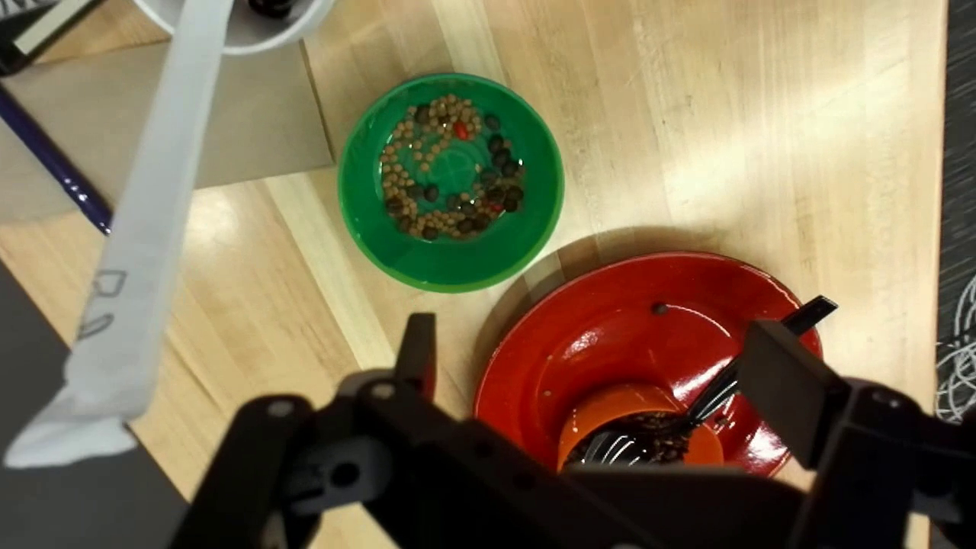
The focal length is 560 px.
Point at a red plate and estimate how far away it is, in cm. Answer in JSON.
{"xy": [609, 300], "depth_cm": 38.0}
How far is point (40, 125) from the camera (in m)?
0.316
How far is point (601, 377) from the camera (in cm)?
42.1
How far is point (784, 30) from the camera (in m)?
0.328
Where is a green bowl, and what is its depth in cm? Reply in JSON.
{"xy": [450, 264], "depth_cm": 34.0}
